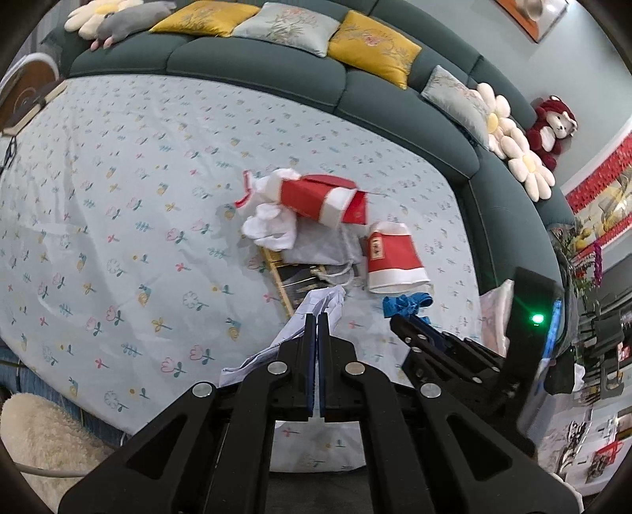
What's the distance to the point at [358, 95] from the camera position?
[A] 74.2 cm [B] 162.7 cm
A

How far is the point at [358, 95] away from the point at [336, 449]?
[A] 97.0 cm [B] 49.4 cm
A

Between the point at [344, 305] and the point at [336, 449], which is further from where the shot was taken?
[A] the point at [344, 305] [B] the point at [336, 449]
A

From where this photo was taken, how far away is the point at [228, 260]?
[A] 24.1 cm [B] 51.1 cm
A

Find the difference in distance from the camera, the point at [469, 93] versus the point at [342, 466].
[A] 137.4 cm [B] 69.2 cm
B

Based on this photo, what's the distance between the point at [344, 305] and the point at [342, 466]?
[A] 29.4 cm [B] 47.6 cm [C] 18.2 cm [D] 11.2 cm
C

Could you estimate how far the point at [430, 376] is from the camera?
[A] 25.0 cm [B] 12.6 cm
B

